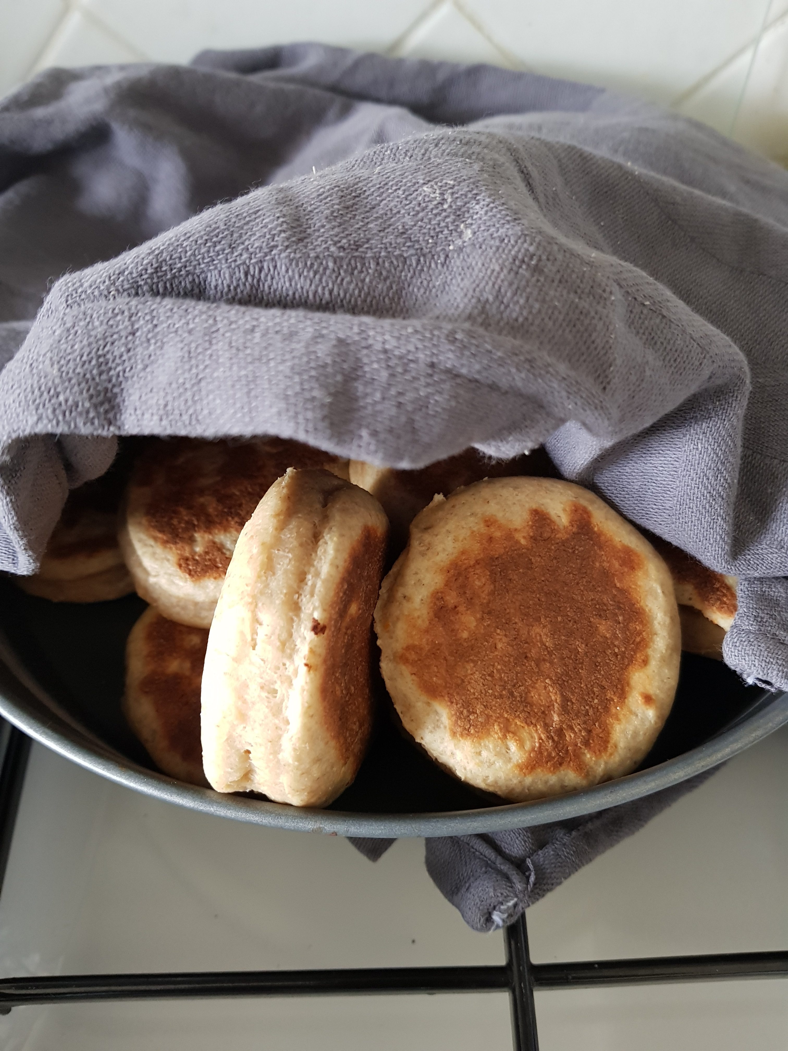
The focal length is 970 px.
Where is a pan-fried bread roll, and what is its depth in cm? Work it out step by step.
Pixel: (296, 643)
Endpoints: (271, 798), (321, 473)
Span in pixels = sqrt((321 - 271)^2 + (798 - 473)^2) = 329 px
True span: about 8.3 cm
Distance from the camera = focal length * true span / span in pixels = 970 * 8.3 / 329 = 24.5 cm
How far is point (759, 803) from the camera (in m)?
0.34
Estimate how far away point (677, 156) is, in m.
0.35
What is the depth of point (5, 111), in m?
0.36
